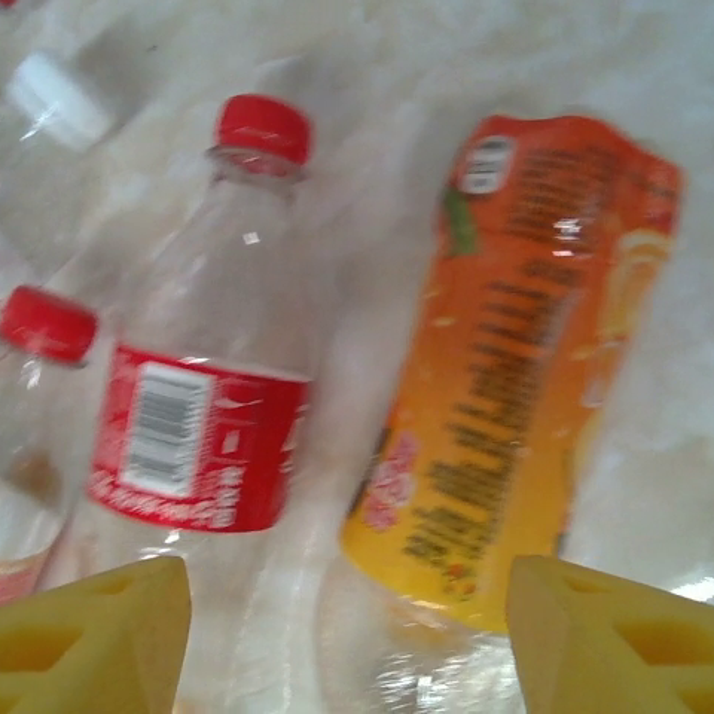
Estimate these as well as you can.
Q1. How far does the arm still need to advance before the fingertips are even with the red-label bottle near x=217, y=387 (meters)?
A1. 0.070 meters

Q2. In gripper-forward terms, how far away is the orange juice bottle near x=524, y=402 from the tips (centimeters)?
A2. 5.1 centimeters

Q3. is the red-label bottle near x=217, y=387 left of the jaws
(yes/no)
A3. yes

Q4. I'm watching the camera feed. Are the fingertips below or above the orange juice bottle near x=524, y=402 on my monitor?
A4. below

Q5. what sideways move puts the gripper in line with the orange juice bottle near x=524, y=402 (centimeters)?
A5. right 4.2 centimeters

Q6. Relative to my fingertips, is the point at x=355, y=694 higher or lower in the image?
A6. lower

